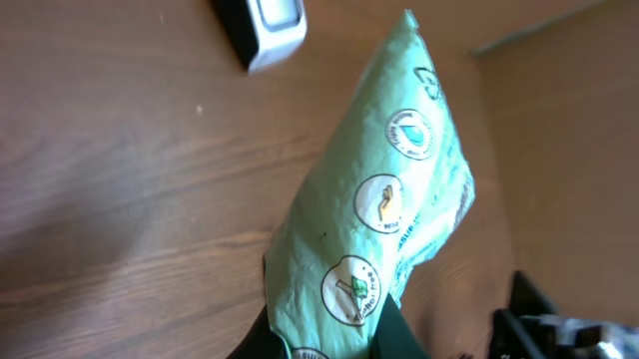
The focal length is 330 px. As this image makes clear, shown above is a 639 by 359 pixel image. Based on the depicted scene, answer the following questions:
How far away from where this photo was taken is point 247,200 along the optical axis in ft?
1.323

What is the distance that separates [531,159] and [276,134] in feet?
2.548

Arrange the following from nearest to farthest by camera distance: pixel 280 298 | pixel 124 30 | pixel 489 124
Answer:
pixel 280 298 < pixel 124 30 < pixel 489 124

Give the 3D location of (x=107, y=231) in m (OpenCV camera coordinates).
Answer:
(-0.200, 0.048, 0.302)

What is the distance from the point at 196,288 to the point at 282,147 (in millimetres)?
209

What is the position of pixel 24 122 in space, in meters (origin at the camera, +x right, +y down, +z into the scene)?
(-0.253, -0.050, 0.274)

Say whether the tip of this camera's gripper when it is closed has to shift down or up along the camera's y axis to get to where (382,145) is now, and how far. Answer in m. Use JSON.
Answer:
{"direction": "up", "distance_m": 0.042}

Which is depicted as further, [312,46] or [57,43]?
[312,46]

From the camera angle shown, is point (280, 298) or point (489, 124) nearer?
point (280, 298)

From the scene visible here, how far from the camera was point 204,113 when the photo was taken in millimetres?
382

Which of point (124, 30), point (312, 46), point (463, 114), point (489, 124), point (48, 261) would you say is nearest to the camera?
point (48, 261)

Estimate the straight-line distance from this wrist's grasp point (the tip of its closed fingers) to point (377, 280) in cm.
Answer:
3.4

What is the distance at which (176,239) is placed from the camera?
34.1cm

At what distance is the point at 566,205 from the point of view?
845 millimetres

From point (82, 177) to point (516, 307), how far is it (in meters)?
0.591

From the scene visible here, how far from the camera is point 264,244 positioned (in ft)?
1.349

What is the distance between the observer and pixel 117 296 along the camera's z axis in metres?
0.300

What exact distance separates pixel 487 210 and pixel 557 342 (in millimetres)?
478

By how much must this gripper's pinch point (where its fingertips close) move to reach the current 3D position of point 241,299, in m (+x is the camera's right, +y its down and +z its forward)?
(-0.093, 0.107, 0.286)

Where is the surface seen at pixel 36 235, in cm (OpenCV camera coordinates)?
(-23.8, 4.6, 26.8)

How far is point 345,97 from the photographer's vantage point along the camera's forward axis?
55.3cm

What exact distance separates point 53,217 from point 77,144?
6.9 cm

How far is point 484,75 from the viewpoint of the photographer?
0.936 metres

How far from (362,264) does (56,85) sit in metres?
0.352

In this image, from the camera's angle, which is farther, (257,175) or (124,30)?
(257,175)

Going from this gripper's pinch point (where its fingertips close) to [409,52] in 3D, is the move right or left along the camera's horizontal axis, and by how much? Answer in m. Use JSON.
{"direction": "right", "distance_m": 0.023}

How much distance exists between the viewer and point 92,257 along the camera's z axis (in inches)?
11.46
